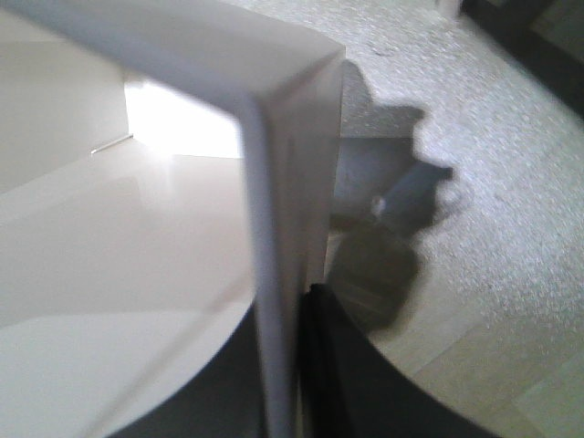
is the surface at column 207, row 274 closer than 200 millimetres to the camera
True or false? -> False
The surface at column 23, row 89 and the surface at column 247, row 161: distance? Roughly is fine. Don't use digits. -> Three hundred ninety-nine millimetres
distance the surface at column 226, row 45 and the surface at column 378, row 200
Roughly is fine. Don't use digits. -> Five hundred ninety-six millimetres
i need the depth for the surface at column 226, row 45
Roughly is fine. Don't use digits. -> One hundred one millimetres
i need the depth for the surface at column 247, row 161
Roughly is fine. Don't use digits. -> Seventy-seven millimetres
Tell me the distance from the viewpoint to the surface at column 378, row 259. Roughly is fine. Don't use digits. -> Six hundred ninety-nine millimetres
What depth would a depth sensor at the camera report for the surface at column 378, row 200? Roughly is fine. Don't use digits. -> Six hundred seventy-nine millimetres
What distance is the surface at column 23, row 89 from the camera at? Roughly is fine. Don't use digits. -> Three hundred ninety-four millimetres
